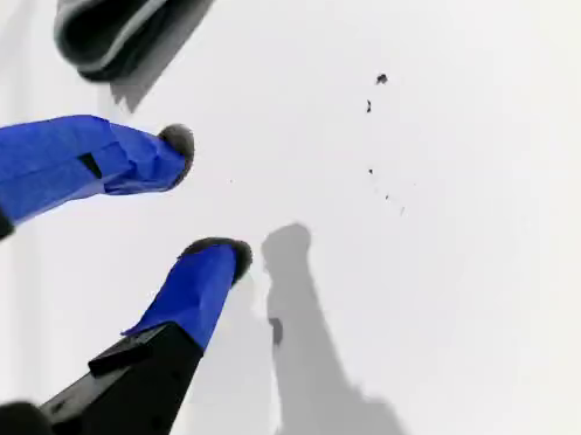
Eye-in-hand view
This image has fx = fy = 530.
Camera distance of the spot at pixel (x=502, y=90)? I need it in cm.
12.7 centimetres
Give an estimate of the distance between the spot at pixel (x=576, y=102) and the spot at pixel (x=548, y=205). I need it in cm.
2.3 centimetres
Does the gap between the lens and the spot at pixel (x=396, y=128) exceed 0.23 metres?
no
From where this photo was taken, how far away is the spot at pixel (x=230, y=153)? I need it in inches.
7.7 inches
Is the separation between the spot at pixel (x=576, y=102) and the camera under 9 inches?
yes
